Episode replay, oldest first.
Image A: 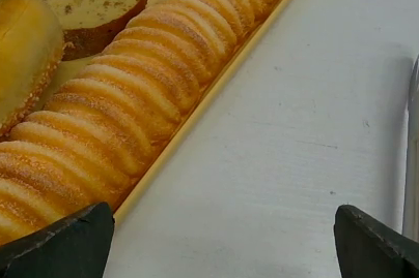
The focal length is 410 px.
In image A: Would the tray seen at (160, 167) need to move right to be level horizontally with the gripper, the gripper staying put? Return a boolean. true
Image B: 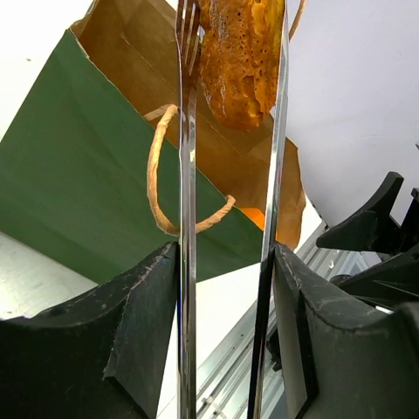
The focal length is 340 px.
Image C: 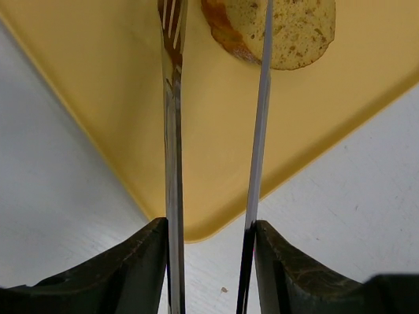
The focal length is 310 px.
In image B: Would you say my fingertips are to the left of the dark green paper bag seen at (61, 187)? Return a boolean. false
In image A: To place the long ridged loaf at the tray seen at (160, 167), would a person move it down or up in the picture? down
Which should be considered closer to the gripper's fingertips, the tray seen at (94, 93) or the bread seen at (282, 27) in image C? the tray
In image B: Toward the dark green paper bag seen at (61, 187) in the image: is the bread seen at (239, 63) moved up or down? down
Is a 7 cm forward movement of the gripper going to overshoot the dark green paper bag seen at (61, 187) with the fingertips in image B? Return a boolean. false
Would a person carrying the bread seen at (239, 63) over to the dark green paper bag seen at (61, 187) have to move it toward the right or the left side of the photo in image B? left
